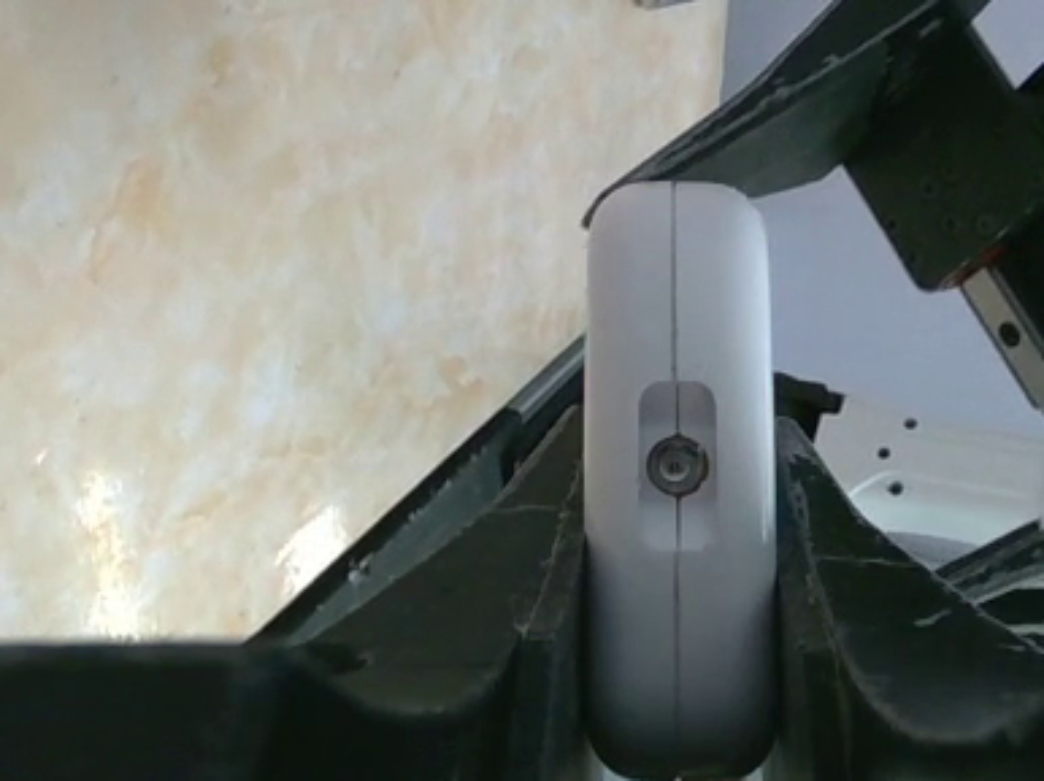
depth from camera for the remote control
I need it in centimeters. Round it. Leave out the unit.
10
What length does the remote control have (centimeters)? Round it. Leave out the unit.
5
